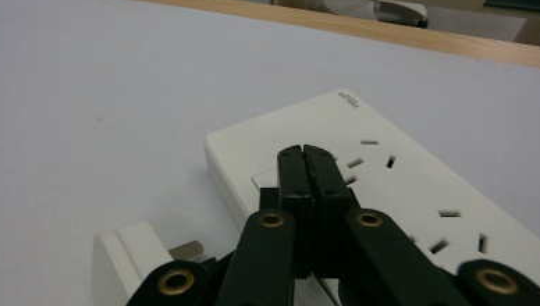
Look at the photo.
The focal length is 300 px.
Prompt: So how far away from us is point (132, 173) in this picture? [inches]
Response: About 6.1 inches.

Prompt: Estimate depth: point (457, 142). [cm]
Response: About 17.2 centimeters.

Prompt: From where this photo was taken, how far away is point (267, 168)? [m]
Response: About 0.126 meters.

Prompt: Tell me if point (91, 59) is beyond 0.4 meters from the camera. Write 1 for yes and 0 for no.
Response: 0

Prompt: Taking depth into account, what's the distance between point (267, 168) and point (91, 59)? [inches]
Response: About 7.7 inches.

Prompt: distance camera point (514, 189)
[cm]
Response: About 14.8 centimeters.

